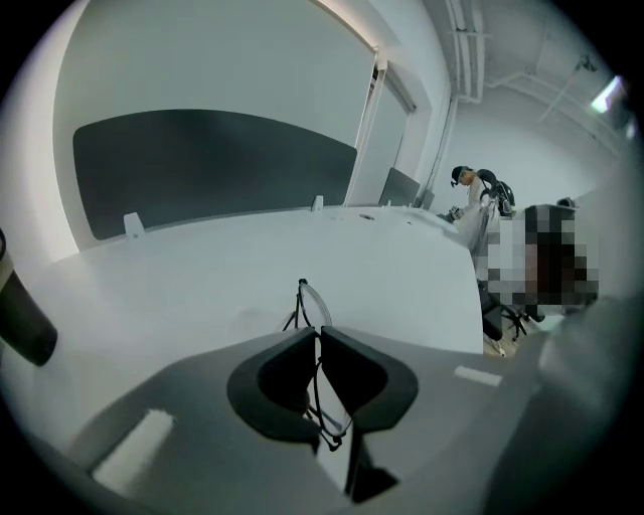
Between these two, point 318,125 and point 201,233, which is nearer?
point 201,233

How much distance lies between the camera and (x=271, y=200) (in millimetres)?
407

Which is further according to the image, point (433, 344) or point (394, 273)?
point (394, 273)

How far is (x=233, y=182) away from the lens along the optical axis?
309mm

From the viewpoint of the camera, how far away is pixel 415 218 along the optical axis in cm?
84.2

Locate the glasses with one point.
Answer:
[308, 299]

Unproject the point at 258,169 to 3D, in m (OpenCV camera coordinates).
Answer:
(-0.158, -0.210, 0.332)

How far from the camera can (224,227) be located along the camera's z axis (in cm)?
31.6

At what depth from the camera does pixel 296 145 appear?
0.357m

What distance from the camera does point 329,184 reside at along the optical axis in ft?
1.712

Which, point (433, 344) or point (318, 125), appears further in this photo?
point (318, 125)

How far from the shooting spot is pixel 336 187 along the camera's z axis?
552 millimetres

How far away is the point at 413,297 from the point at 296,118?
68.4cm

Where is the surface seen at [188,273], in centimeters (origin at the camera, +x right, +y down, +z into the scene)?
(-20.3, 3.0, 18.7)

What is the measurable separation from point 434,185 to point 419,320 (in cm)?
171.7

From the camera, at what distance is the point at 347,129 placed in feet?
2.032

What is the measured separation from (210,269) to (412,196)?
1343 mm
